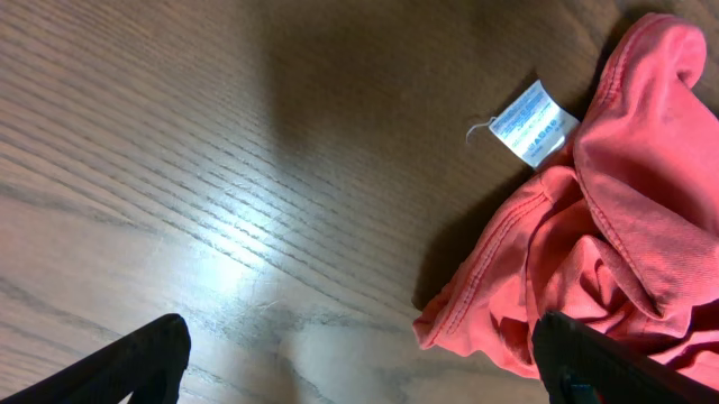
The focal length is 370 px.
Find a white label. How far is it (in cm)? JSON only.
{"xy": [533, 127], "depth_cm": 18.9}
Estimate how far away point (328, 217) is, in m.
0.192
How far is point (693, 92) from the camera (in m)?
0.194
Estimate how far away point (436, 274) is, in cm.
20.9
